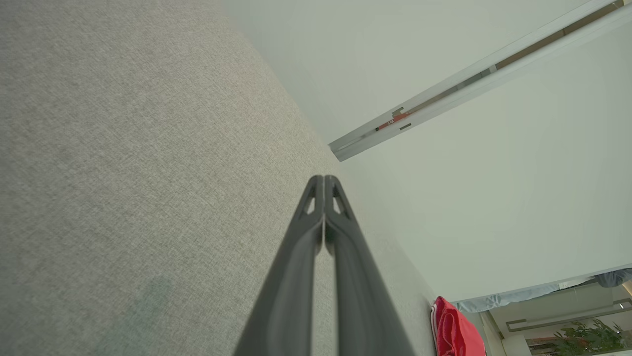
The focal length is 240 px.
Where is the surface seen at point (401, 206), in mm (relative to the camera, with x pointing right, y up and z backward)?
(315, -136, -886)

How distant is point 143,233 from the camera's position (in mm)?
156

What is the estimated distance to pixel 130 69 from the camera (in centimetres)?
19.4

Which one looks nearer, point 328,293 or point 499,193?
point 328,293

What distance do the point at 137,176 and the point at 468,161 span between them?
2.752 ft

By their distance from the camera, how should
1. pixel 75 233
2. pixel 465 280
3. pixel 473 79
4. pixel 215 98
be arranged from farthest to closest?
pixel 465 280 → pixel 473 79 → pixel 215 98 → pixel 75 233

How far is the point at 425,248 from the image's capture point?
3.217ft

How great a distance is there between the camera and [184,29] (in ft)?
0.892

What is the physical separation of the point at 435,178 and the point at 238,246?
0.754m

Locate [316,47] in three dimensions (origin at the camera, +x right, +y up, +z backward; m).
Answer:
(0.000, 0.337, -0.660)

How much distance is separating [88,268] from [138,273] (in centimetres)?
2.6

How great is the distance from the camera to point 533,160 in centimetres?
71.1

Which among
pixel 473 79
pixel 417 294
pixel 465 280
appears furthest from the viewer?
pixel 465 280

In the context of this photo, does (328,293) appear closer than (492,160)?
Yes

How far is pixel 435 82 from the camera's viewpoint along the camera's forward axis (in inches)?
25.70

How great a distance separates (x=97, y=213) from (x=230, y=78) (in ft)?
0.692

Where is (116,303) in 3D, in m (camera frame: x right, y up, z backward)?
(-0.116, -0.078, -0.133)

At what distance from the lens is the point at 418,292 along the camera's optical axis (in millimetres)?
547

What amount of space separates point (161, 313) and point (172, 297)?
11 mm

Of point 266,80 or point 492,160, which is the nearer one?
point 266,80

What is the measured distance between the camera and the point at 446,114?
687mm

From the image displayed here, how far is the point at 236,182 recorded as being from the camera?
23.4 centimetres

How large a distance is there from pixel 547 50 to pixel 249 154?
2.506ft
